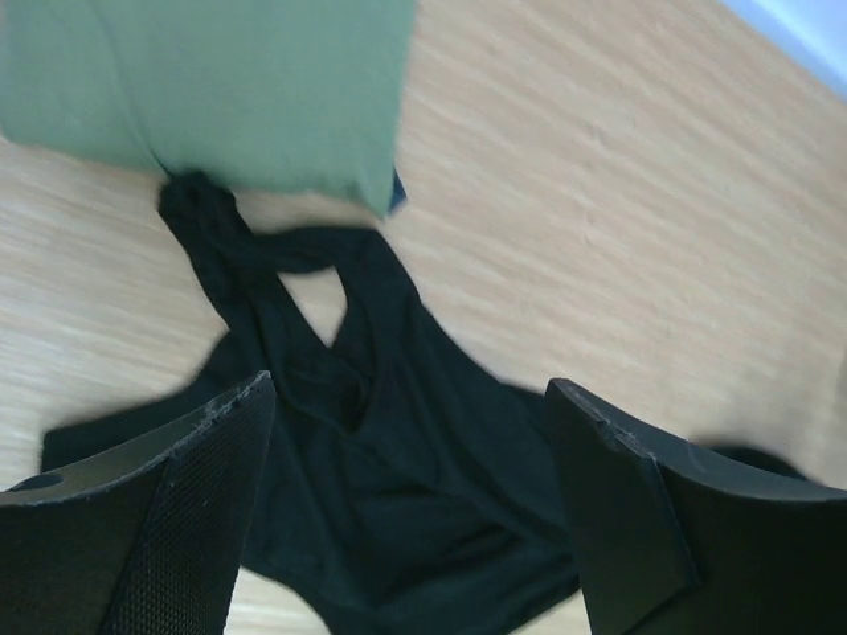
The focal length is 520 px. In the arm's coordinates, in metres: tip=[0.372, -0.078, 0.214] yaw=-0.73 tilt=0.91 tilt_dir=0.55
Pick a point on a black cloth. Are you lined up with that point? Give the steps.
Black cloth: at (410, 515)
Spot straight below the gripper: (307, 343)
Gap right in the image ≈ 0.074 m
Gap up in the image ≈ -0.123 m
Image right, in the arm's axes = (cos(yaw), sin(yaw)) = (cos(-0.73), sin(-0.73)) = (0.745, -0.667)
Image up, in the arm's axes = (-sin(yaw), cos(yaw)) = (0.667, 0.745)
Move = gap right * image right + gap up * image up = 0.074 * (0.745, -0.667) + (-0.123) * (0.667, 0.745) = (-0.027, -0.141) m
Target = tip + move = (0.372, -0.078) + (-0.027, -0.141) = (0.345, -0.219) m
Distance to move = sqrt((-0.027)^2 + (-0.141)^2) = 0.144 m
Lined up (within 0.02 m)? 0.144 >= 0.02, so no
